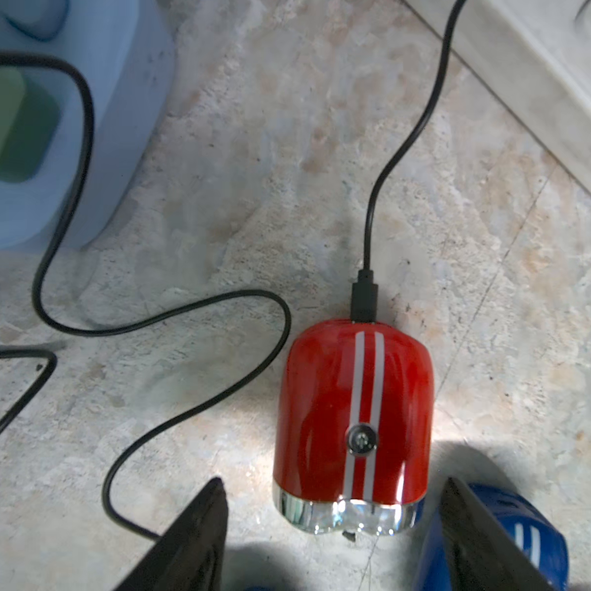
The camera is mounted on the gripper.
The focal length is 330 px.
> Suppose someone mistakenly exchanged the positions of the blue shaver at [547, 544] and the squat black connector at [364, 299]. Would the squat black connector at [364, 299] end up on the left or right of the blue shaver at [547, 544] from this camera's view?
right
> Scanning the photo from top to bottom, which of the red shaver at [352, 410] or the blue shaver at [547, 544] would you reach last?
the blue shaver
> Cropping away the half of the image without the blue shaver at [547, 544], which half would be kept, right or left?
right
